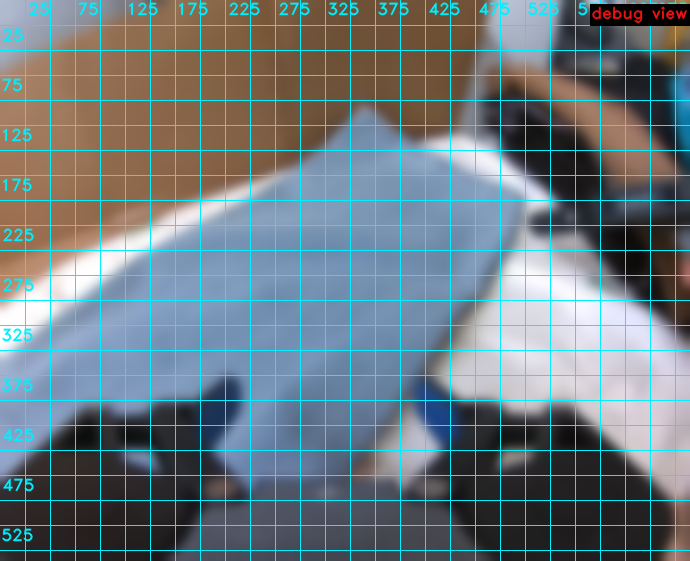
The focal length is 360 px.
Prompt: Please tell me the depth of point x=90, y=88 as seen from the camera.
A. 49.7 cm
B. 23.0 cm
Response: B

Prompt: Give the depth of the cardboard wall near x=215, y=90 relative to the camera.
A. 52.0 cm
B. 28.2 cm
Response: B

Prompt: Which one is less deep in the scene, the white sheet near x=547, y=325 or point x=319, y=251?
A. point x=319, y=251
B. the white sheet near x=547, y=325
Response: B

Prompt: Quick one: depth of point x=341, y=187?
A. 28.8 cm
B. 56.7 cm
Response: A

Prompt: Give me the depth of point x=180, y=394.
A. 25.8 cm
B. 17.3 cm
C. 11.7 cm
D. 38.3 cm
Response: B

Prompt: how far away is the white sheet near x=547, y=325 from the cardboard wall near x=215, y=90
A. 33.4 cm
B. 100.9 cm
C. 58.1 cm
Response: A

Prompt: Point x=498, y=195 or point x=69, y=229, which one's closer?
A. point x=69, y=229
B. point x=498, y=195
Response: B

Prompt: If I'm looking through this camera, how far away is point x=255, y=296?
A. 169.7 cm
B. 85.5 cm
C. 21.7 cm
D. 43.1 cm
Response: C

